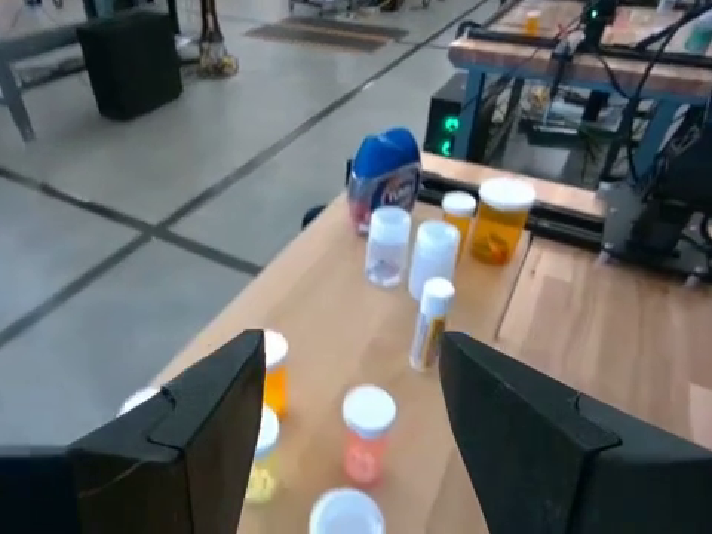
Operator: How far off is the surface at (206, 22) from whoever took this picture, in mm?
Robot: 4468 mm
Operator: Could you check if the surface at (401, 442) is closer to the camera than 100 mm? Return a boolean.
Robot: False
Operator: Measure the surface at (230, 416) to the surface at (401, 442), straight line. [mm]
Robot: 240 mm
Operator: I want to know how far the surface at (235, 288) is from the camera. [mm]
Robot: 1905 mm
Operator: Say how far the surface at (206, 343) is from the surface at (95, 64). [mm]
Robot: 3365 mm
Operator: I want the one farther from the camera, the surface at (206, 343) or the surface at (230, 416).
Robot: The surface at (206, 343)
